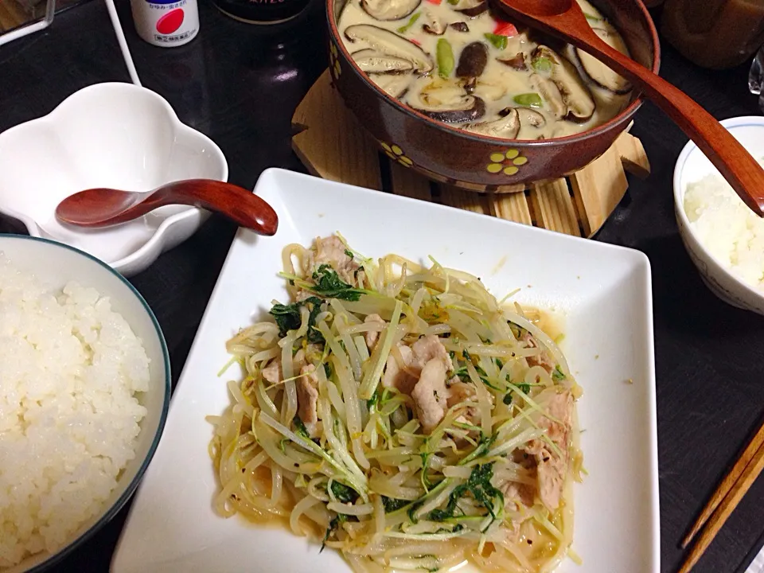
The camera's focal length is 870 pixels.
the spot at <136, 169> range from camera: 51 cm
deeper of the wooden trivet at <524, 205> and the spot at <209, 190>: the wooden trivet at <524, 205>
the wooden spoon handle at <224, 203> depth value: 43 cm
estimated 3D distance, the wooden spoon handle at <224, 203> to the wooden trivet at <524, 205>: 18 cm
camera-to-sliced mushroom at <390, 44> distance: 49 cm
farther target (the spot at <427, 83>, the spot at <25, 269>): the spot at <427, 83>
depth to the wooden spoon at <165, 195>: 45 cm
